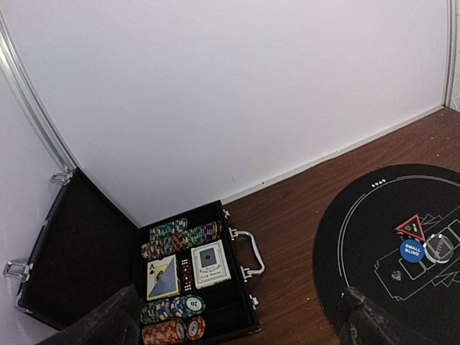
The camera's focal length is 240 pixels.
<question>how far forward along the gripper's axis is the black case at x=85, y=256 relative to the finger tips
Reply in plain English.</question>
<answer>Estimated 180 mm.</answer>
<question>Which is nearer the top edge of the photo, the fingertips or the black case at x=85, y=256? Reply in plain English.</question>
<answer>The black case at x=85, y=256 is nearer the top of the photo than the fingertips.</answer>
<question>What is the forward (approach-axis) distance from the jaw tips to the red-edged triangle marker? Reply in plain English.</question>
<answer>Still 240 mm.</answer>
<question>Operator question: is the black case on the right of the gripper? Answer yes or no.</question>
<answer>No</answer>
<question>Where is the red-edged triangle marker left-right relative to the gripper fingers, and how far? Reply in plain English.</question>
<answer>Estimate: 325 mm right.</answer>
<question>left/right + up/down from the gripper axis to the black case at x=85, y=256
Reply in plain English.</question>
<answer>Move the gripper 247 mm left and 160 mm down.</answer>
